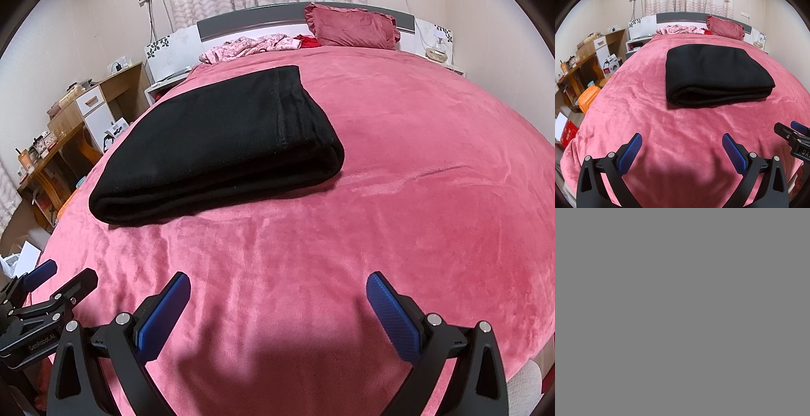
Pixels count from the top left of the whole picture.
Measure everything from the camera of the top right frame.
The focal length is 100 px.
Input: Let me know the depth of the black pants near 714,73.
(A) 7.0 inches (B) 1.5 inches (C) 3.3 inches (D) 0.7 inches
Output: (A) 7.0 inches
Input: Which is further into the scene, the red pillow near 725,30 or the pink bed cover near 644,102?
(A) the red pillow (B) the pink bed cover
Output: (A) the red pillow
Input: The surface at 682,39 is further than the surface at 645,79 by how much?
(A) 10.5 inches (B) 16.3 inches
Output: (B) 16.3 inches
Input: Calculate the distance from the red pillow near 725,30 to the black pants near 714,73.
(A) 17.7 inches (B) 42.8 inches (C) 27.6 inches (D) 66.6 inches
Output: (D) 66.6 inches
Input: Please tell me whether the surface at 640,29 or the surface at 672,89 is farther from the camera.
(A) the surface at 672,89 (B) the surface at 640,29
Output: (B) the surface at 640,29
